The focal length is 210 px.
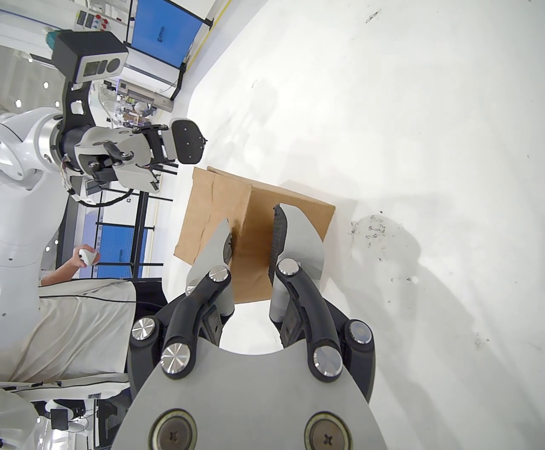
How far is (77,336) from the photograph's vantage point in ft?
2.079

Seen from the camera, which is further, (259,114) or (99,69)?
(259,114)

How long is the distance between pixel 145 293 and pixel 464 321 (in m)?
0.878

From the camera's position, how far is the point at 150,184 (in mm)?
196

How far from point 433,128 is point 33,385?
1.136 m

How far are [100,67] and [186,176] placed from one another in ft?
1.166

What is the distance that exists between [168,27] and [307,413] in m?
3.563

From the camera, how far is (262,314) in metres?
0.229

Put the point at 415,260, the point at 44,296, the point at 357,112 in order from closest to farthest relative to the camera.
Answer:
1. the point at 415,260
2. the point at 357,112
3. the point at 44,296

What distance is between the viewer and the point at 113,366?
67.2cm

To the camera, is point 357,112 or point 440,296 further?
point 357,112

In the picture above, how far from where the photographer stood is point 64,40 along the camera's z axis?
0.159 meters

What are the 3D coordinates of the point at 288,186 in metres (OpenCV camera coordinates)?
(0.032, -0.038, 0.216)

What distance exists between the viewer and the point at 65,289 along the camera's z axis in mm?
680

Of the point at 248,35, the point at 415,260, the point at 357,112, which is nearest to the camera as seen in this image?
the point at 415,260

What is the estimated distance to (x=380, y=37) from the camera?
5.57 inches

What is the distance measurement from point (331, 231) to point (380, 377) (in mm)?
100

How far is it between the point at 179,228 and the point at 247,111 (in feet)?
1.098

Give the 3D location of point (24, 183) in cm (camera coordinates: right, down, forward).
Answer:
(-31.3, -5.5, 26.4)

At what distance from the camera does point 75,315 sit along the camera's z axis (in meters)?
0.643

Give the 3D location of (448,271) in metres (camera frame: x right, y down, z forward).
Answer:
(0.100, 0.025, 0.099)

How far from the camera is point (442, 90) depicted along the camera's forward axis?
0.107 m

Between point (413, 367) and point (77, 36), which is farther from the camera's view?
point (77, 36)
